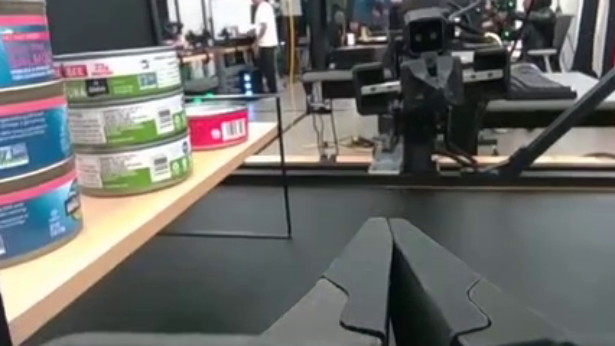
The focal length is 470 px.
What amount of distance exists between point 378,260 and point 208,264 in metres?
0.500

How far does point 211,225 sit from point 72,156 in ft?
1.336

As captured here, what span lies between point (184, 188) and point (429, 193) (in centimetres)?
46.7

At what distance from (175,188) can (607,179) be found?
2.182 feet

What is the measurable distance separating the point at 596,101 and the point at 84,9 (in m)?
1.752

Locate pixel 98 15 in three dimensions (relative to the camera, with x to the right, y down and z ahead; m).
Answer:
(-0.786, -0.599, 1.813)

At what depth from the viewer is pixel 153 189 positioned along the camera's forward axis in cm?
33.9

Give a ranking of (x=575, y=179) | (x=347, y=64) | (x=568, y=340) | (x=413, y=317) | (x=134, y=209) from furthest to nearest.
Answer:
(x=347, y=64) > (x=575, y=179) > (x=134, y=209) > (x=413, y=317) > (x=568, y=340)

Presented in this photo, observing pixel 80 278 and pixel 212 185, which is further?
pixel 212 185

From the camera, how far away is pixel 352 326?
0.060 m

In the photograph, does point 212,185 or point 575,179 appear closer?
point 212,185

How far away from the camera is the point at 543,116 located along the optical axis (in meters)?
1.079

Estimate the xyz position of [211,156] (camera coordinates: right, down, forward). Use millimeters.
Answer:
(-86, -15, 429)

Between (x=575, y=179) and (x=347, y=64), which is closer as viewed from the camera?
(x=575, y=179)

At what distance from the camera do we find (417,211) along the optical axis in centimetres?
66.0

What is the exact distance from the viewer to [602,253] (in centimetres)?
50.3

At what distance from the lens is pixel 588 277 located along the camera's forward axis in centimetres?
45.8

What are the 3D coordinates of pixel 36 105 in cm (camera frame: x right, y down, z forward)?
(-13.2, -3.3, 23.7)

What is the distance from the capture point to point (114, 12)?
1846 mm

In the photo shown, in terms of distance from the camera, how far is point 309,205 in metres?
0.716

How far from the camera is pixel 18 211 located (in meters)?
0.237

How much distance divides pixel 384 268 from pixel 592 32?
6315 millimetres

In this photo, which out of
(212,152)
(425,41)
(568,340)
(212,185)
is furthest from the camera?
(425,41)
